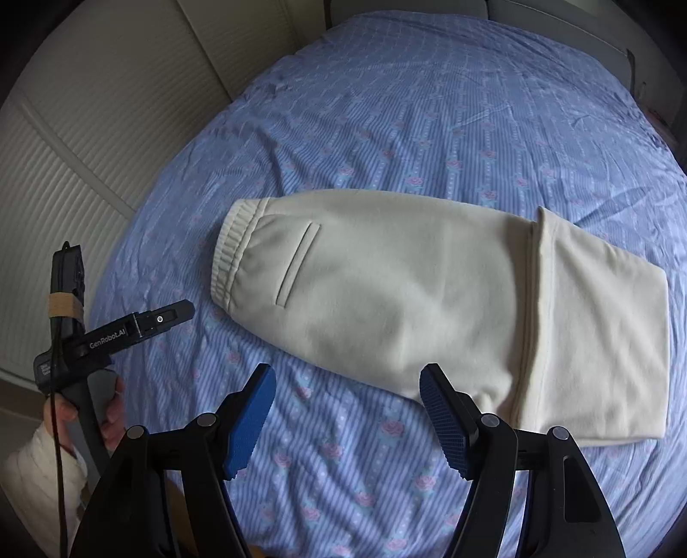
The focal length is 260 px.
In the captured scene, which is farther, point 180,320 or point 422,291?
point 422,291

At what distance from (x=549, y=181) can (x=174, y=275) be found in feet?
2.042

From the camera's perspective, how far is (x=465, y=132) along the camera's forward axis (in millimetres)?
350

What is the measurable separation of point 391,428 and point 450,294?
14.6 centimetres

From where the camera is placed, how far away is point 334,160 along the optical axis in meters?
0.379

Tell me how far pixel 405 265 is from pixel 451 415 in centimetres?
20.5

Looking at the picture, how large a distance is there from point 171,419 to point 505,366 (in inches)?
16.97

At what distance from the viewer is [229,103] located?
1162 mm

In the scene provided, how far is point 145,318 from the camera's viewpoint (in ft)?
0.512

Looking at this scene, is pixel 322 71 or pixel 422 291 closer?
pixel 422 291

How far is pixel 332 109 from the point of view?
440mm

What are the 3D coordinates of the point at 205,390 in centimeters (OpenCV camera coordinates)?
(-18.4, 12.4, 29.3)

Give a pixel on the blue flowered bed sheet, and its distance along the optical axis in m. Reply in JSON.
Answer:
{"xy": [429, 107], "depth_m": 0.388}

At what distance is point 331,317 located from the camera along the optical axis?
24.9 cm

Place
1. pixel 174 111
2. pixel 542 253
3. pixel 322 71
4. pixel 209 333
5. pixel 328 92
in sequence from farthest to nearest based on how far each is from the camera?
pixel 174 111, pixel 322 71, pixel 328 92, pixel 209 333, pixel 542 253

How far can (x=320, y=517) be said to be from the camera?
216 millimetres

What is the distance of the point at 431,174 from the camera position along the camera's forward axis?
33.4 cm

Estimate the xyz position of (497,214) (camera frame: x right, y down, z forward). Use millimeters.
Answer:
(174, -94, 261)

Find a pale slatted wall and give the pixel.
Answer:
(77,141)
